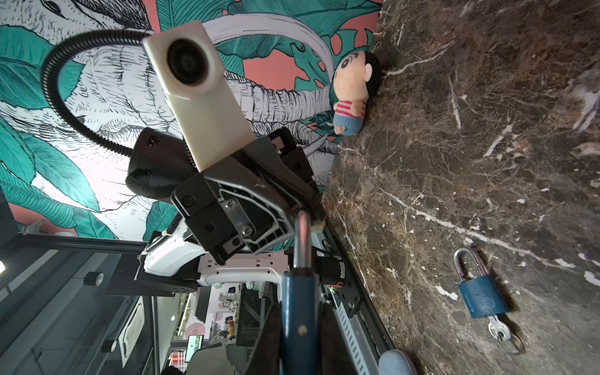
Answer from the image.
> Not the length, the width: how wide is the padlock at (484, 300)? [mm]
36 millimetres.
